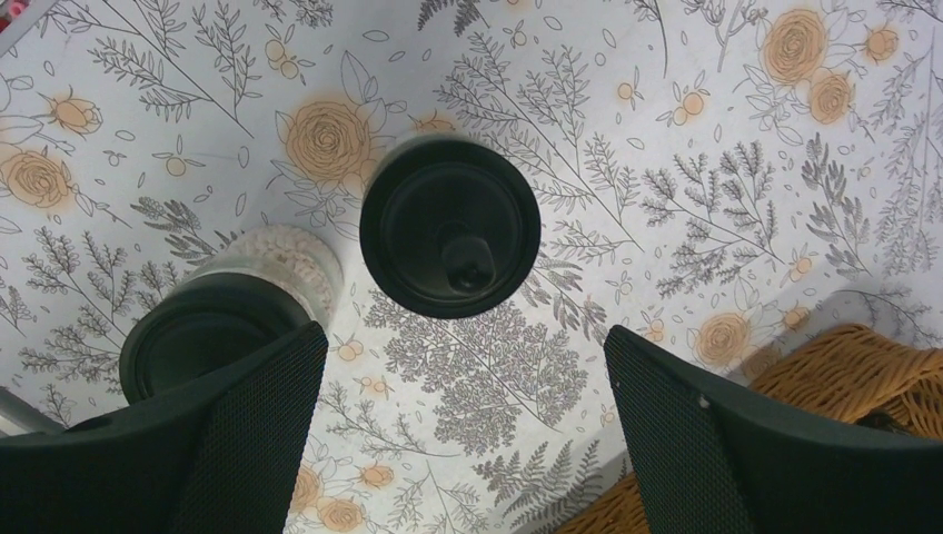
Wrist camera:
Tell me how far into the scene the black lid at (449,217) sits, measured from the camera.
6.1 in

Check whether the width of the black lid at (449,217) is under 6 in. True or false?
true

